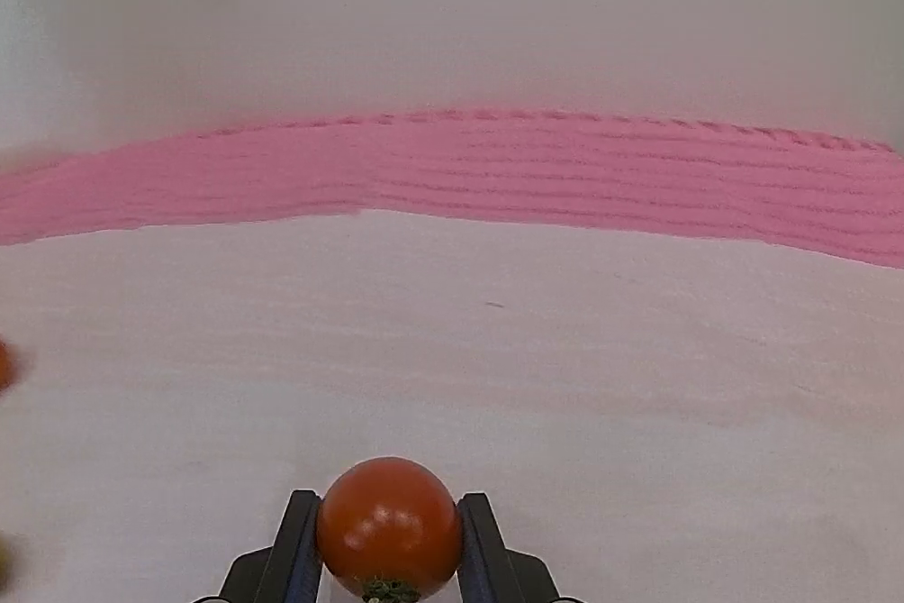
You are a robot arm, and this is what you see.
**Question:** Tell me how wide the red tomato is.
**Answer:** 28 mm

